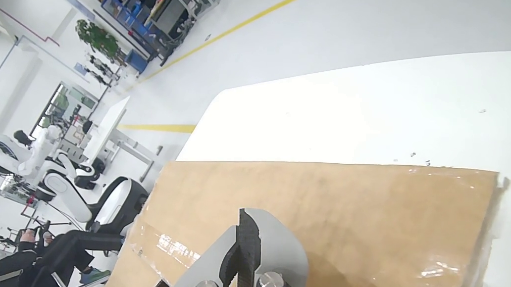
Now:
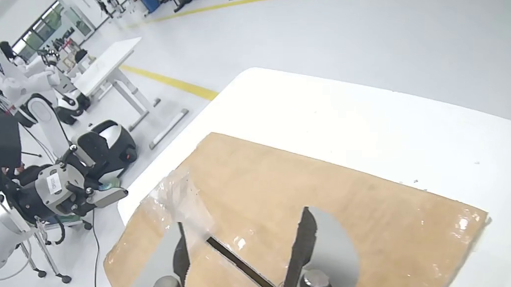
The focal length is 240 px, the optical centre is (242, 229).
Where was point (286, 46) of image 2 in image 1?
[266, 65]
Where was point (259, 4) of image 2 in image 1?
[232, 35]
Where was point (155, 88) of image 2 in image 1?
[157, 137]
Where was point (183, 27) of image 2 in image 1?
[171, 76]
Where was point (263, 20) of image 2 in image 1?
[239, 49]
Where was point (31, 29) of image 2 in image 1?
[44, 115]
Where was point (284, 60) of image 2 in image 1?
[266, 78]
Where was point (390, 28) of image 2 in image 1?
[361, 16]
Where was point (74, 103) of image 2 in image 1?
[90, 169]
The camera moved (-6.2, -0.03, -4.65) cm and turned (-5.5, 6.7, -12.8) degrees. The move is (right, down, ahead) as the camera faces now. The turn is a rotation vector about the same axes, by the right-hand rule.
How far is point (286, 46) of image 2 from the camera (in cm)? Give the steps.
Match in image 1: (266, 65)
Lens distortion: too large to triangulate
Estimated depth ≈ 179.9 cm
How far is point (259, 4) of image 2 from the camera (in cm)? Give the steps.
Match in image 1: (232, 35)
Lens distortion: too large to triangulate
Estimated depth ≈ 243.4 cm
